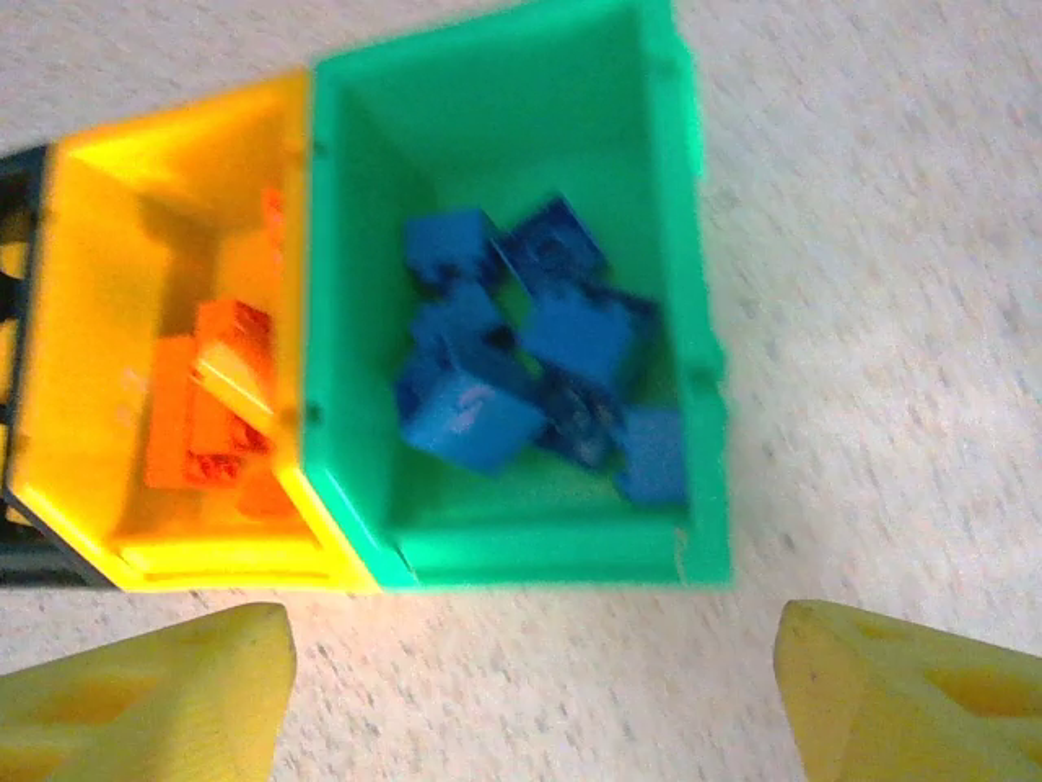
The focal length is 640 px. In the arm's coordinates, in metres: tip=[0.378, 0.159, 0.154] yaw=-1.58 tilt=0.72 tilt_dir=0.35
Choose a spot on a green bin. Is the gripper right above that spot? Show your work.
Green bin: pixel (538, 562)
Going straight down, the gripper lands at: (640, 579)
Offset right in the picture: about -0.032 m
Offset up in the picture: about 0.006 m
Picture right, in the arm's axes = (cos(yaw), sin(yaw)) = (cos(-1.58), sin(-1.58)) = (-0.009, -1.000)
Picture up, in the arm's axes = (-sin(yaw), cos(yaw)) = (1.000, -0.009)
Move = offset right * picture right + offset up * picture up = -0.032 * (-0.009, -1.000) + 0.006 * (1.000, -0.009) = (0.006, 0.032) m
Target = tip + move = (0.378, 0.159) + (0.006, 0.032) = (0.384, 0.191) m
Distance to move = sqrt(0.006^2 + 0.032^2) = 0.033 m
Lined up (within 0.02 m)? 0.033 >= 0.02, so no
